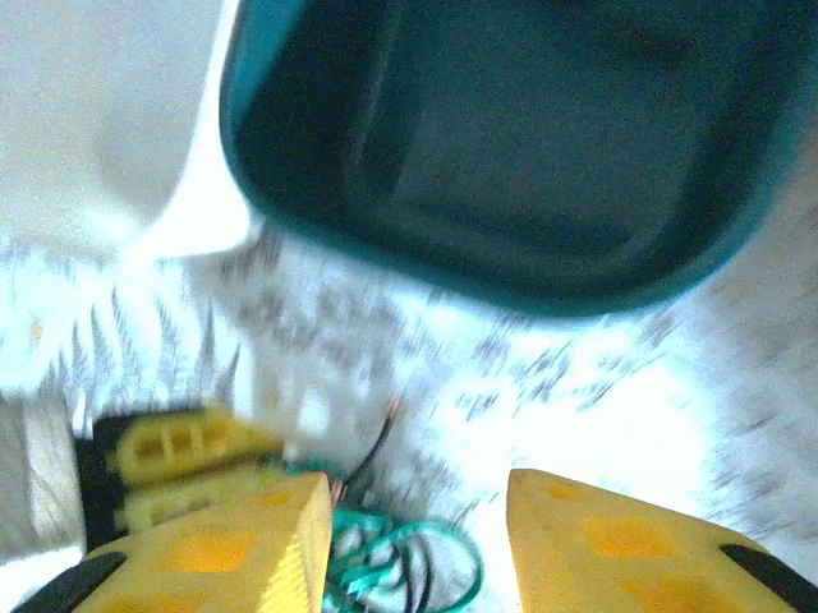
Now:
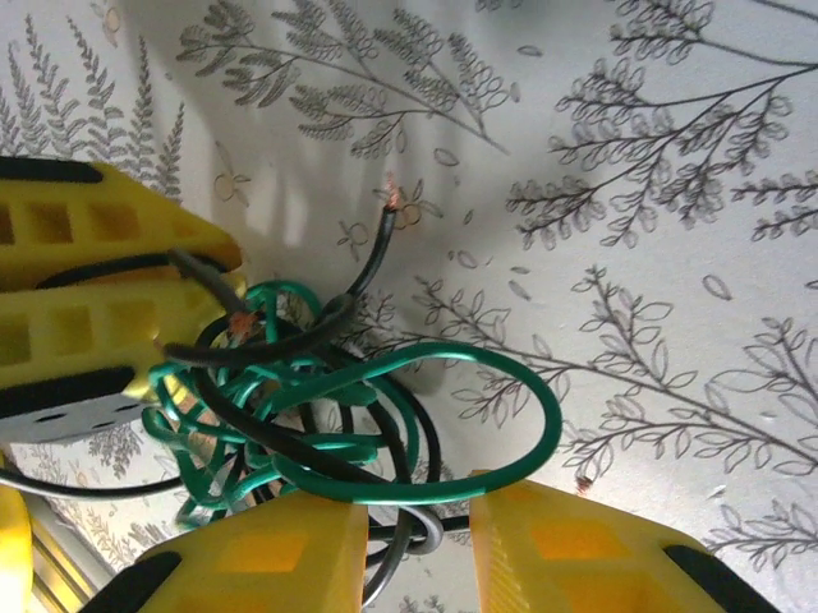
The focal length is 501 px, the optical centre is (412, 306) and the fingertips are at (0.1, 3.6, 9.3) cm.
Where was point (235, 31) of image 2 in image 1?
[280, 308]
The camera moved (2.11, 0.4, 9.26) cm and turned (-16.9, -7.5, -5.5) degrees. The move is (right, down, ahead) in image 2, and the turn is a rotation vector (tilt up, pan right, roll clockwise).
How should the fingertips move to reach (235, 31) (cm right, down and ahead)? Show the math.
Match in image 1: (280, 308)
Lens distortion: small
With the camera's turn undone = (280, 308) rotated by (16.9, 7.5, 5.5) degrees = (352, 148)
Shift in x = 352 − 235 = 117 px
Pixels from centre = 352 − 412 = -60 px
Depth = (focal length × move right − pixels from centre × move ahead) / shift = (501 × 2.11 − (-60) × 9.26) / 117 = (1057.11 − (-555.6)) / 117 = 1612.71 / 117 = 13.8 cm
Right of the camera = (x − centre x) × depth / focal length = (235 − 412) × 13.8 / 501 = -4.9 cm
Down from the camera = (y − centre y) × depth / focal length = (31 − 306) × 13.8 / 501 = -7.6 cm
From the fingertips = (right, down, depth) − fingertips = (-4.9, -7.6, 13.8) − (0.1, 3.6, 9.3) = (-5.0, -11.2, 4.5) cm
Between the fingers? no
